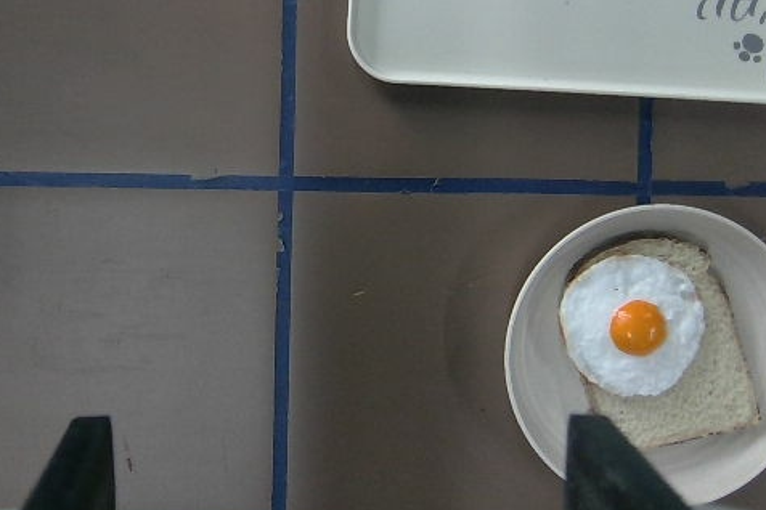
1. Would you say the fried egg is wider than 5.7 cm? Yes or no?
Yes
2. What distance separates the fried egg from the camera? (Unit: centimetres) Reply in plain English.
The picture puts the fried egg at a depth of 47 cm.
